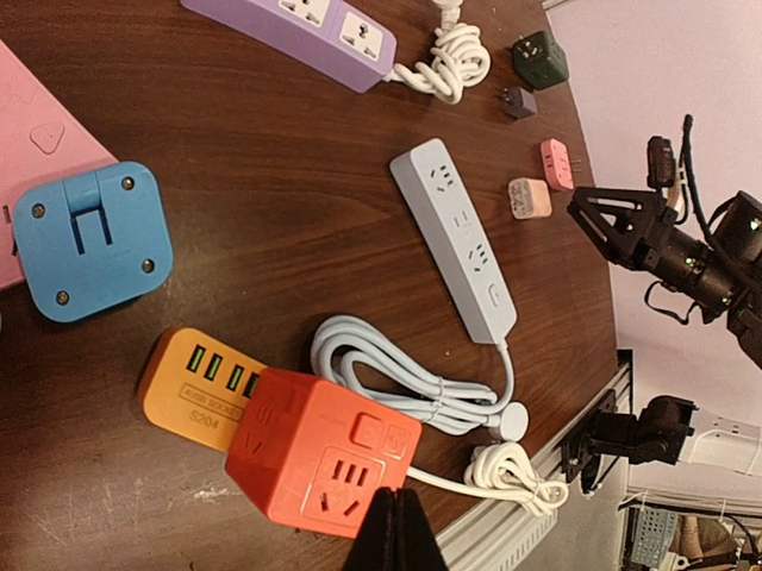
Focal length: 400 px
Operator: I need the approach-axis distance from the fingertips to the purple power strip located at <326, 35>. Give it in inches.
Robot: Approximately 8.5 in.
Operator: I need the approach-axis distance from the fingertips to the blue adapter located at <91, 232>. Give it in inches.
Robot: Approximately 2.5 in.
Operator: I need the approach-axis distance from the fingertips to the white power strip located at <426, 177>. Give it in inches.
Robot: Approximately 9.1 in.
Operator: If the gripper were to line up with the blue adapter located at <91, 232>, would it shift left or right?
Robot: The blue adapter located at <91, 232>? left.
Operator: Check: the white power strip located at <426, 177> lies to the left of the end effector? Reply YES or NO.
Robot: NO
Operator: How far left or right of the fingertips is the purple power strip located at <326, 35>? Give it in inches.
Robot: Probably 1.8 in to the left.
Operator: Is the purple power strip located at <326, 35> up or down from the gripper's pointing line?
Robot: Shift up.
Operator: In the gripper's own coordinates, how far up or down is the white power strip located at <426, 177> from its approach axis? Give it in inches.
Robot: Shift 1.9 in up.
